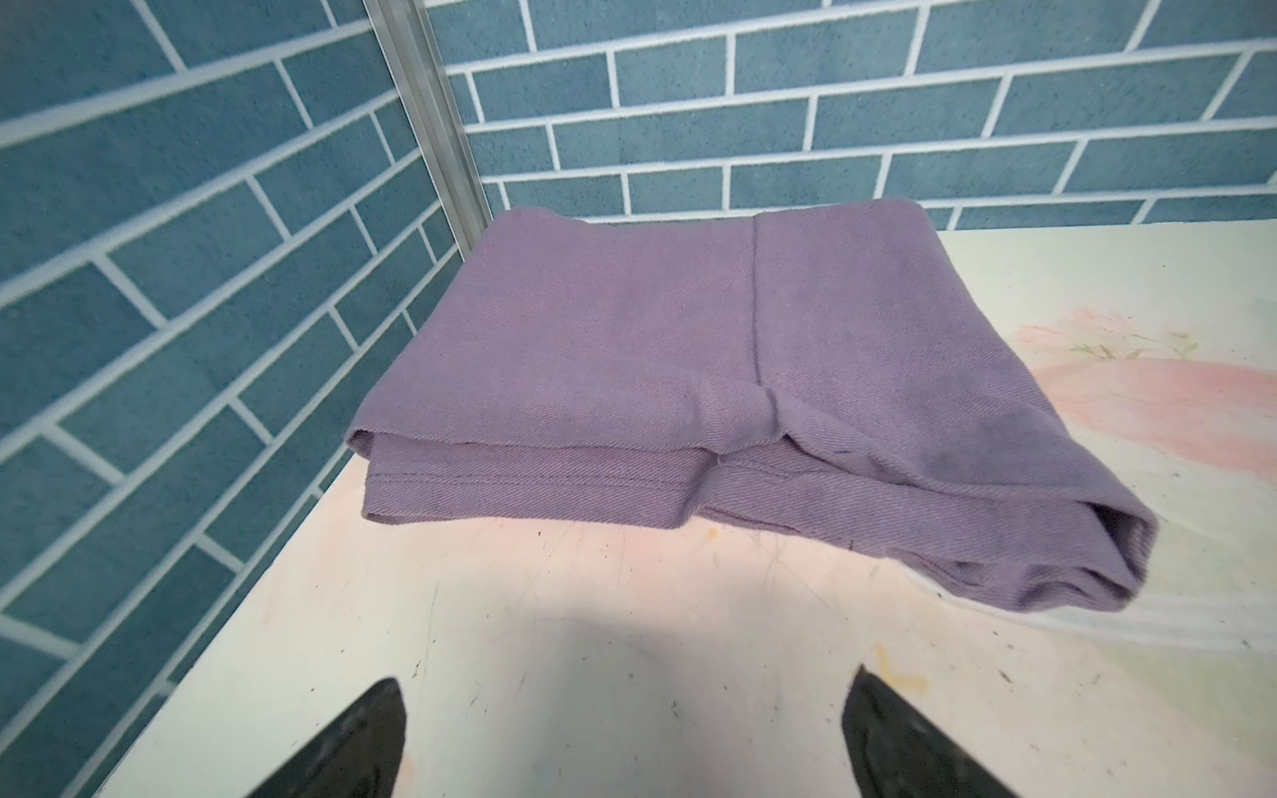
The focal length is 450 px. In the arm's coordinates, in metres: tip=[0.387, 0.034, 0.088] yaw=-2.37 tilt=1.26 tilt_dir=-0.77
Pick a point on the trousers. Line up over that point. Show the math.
Trousers: at (691, 386)
Spot straight below the gripper: (651, 757)
Error right in the picture ≈ 0.027 m
Error up in the picture ≈ 0.133 m
Picture right, in the arm's axes = (cos(yaw), sin(yaw)) = (cos(-2.37), sin(-2.37)) = (-0.717, -0.697)
Picture up, in the arm's axes = (-sin(yaw), cos(yaw)) = (0.697, -0.717)
Move = error right * picture right + error up * picture up = 0.027 * (-0.717, -0.697) + 0.133 * (0.697, -0.717) = (0.073, -0.114) m
Target = tip + move = (0.387, 0.034) + (0.073, -0.114) = (0.460, -0.080) m
Length of the move = sqrt(0.073^2 + (-0.114)^2) = 0.135 m
Lined up before the move (within 0.02 m)? 0.135 >= 0.02, so no
